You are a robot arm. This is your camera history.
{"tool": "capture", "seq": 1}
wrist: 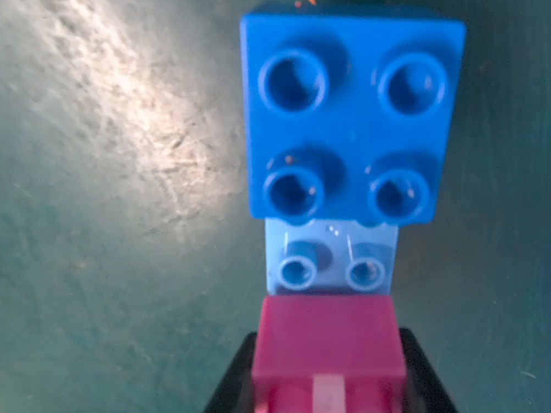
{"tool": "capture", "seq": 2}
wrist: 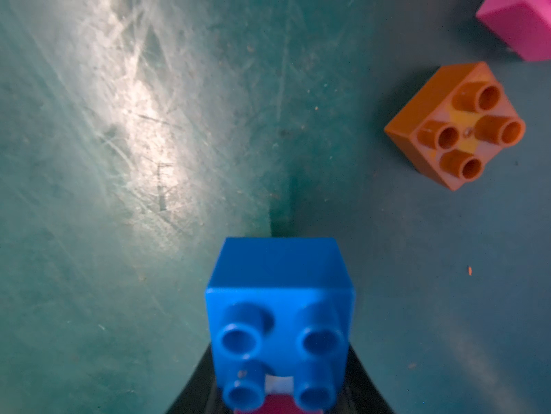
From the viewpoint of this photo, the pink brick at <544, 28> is 8 cm away.
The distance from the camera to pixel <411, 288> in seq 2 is 14 cm.
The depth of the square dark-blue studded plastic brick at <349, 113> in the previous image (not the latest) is 6 cm.
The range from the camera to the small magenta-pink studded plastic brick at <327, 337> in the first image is 8 cm.
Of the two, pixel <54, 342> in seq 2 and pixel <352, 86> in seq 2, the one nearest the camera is pixel <352, 86> in seq 2.
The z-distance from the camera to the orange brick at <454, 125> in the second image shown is 8 cm.
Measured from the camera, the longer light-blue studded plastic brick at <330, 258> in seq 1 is 9 cm away.
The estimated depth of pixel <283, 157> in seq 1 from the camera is 7 cm.
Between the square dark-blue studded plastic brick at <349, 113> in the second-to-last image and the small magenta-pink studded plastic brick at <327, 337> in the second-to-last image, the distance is 5 cm.
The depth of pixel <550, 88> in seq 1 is 9 cm.
